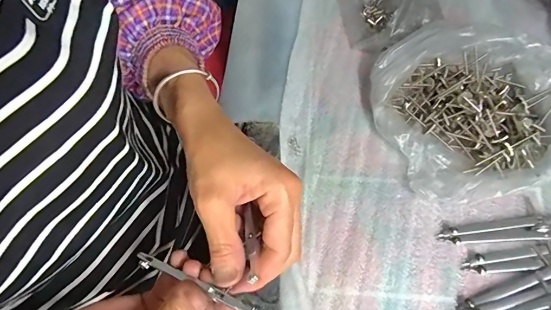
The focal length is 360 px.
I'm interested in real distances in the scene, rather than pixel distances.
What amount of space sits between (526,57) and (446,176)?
15.1cm

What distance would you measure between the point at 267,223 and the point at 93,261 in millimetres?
192

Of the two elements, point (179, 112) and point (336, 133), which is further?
point (336, 133)

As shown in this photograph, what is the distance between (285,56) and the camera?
16.30 inches

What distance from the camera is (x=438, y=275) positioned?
31.2 cm

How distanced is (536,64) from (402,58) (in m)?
0.132

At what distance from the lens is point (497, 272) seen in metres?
0.306

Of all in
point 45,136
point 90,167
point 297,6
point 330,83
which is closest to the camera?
point 45,136

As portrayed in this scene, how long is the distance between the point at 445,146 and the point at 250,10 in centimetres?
27.6

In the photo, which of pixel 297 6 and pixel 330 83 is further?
pixel 297 6

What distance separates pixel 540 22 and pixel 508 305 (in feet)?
1.094

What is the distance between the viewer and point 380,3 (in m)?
0.438

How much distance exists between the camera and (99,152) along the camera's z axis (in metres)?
0.248

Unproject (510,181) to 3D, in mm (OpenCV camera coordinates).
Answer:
(214, 24, 321)

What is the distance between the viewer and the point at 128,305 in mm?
259

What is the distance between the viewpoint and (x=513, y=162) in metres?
0.329

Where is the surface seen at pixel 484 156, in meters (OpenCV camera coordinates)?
(0.199, 0.001, 0.337)

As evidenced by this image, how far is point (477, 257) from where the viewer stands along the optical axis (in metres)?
0.313

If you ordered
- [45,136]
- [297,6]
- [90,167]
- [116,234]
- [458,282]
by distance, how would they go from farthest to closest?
1. [297,6]
2. [116,234]
3. [458,282]
4. [90,167]
5. [45,136]

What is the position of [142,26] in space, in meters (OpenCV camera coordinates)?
(-0.111, -0.108, 0.309)

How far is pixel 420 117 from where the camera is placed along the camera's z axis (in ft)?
1.185
